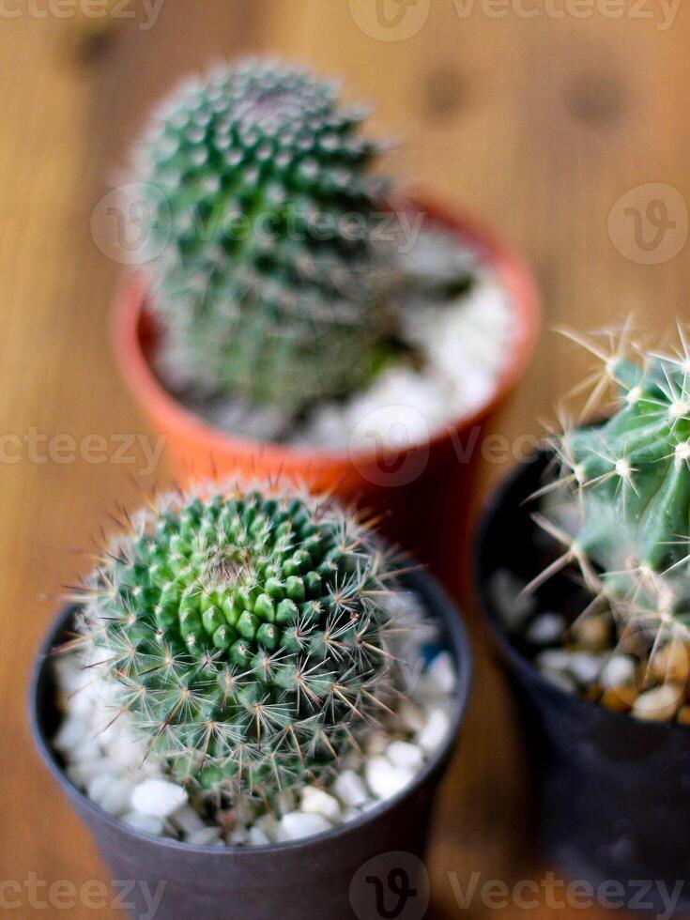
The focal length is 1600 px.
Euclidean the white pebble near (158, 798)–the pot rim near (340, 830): 25 millimeters
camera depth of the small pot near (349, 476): 242 millimeters
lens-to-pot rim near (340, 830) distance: 192 millimeters
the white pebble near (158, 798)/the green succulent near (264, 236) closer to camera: the white pebble
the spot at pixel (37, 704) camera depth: 208 millimeters
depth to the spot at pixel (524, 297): 270 millimeters
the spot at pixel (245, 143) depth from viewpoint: 236 millimeters
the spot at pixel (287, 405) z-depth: 267 millimeters
